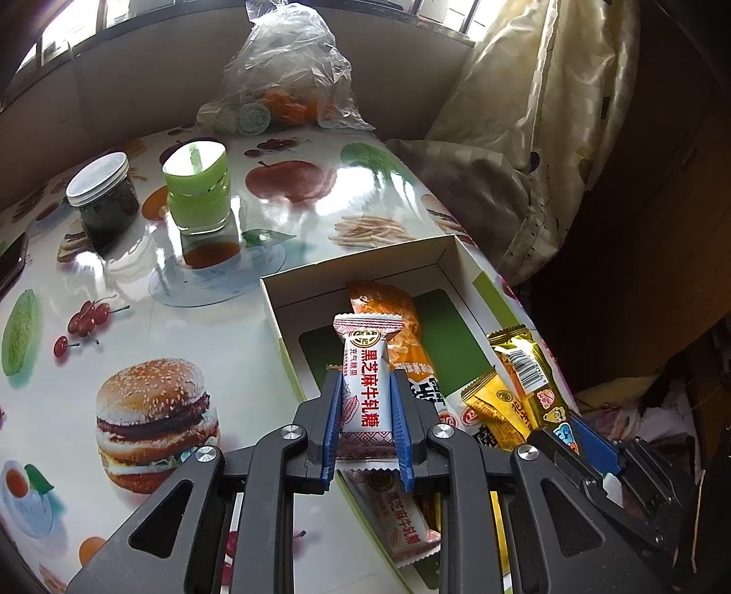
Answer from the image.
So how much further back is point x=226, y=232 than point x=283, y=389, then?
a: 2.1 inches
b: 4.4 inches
a: 2.1 inches
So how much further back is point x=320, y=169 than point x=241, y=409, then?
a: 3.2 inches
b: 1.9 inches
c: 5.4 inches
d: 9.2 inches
c: 5.4 inches
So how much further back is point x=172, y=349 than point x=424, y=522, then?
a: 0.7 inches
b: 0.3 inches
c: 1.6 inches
c: 1.6 inches
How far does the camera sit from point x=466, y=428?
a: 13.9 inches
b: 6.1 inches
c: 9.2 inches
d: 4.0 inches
b: 6.1 inches
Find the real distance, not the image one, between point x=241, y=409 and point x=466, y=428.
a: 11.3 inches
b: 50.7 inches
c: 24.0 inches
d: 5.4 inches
d: 5.4 inches
